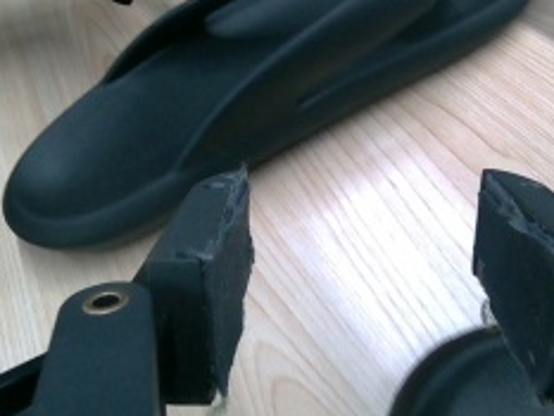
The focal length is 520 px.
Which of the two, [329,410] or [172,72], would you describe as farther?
[172,72]

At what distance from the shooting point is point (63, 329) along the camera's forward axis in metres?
0.07

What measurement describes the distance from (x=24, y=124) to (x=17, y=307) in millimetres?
120

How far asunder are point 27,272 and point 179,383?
0.621 feet

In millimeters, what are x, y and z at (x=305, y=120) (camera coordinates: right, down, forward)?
(13, -39, 229)

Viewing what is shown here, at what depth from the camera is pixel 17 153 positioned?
0.954 ft

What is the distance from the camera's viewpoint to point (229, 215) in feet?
0.29

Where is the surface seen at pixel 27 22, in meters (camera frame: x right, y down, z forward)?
(-0.174, -0.130, 0.370)

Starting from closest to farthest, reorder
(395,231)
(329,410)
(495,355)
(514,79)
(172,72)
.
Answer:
(495,355)
(329,410)
(395,231)
(514,79)
(172,72)

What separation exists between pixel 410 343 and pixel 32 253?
0.571ft

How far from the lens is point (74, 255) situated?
0.24m

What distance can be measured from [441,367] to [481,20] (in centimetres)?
17.3

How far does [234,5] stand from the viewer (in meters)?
0.28

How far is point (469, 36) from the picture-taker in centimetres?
24.1

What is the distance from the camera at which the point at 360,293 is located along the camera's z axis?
19.5 centimetres

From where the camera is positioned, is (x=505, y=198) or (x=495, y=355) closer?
(x=505, y=198)

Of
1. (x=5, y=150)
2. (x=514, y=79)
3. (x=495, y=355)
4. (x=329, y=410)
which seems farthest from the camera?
(x=5, y=150)

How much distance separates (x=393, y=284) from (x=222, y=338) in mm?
126

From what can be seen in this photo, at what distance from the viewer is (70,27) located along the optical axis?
355 mm

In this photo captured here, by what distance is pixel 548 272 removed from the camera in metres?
0.07

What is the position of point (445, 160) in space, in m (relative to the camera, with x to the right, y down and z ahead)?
(0.074, -0.021, 0.220)

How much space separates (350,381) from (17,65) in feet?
0.96

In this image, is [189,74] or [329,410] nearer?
[329,410]
